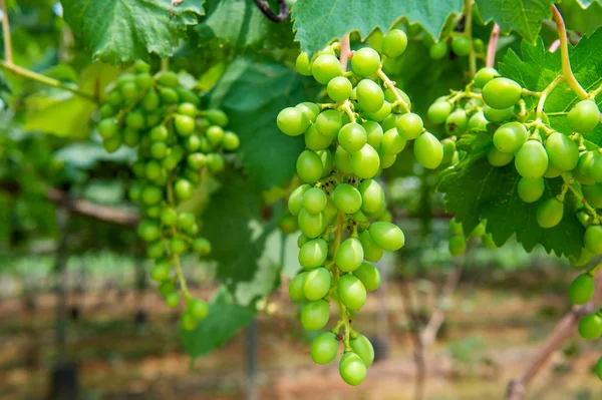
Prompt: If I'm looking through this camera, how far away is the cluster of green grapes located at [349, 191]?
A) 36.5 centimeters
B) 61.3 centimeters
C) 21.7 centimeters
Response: A

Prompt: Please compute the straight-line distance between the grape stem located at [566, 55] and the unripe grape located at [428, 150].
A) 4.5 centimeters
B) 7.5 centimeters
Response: B

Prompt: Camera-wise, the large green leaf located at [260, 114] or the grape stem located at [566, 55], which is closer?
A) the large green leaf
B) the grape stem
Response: B

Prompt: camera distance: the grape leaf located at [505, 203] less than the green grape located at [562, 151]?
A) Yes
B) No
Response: B

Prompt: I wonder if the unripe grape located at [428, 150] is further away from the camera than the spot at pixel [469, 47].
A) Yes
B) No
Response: B

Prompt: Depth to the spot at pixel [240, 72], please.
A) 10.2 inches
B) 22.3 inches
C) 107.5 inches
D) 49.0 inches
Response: B

